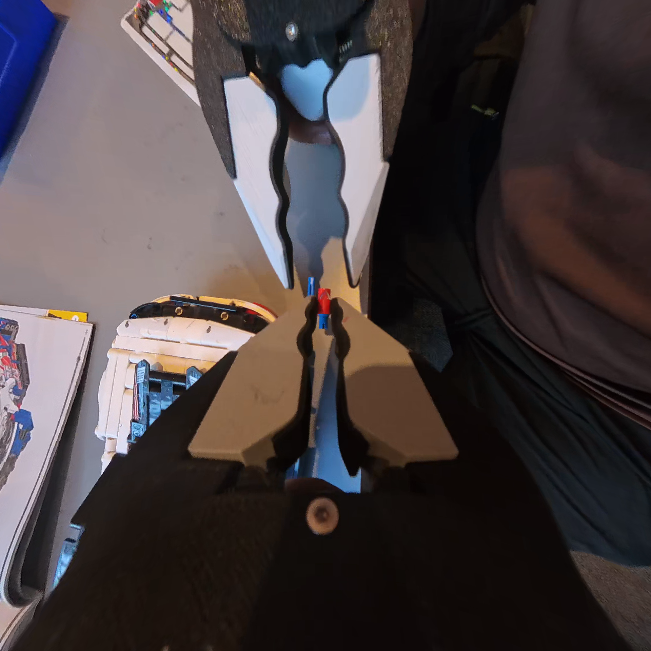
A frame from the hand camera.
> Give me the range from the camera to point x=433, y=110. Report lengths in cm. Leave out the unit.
48.0
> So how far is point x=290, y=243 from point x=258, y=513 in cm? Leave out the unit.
13.8
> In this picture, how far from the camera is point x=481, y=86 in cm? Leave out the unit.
47.6
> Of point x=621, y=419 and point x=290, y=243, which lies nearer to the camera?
point x=290, y=243
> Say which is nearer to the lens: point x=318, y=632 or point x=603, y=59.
point x=318, y=632
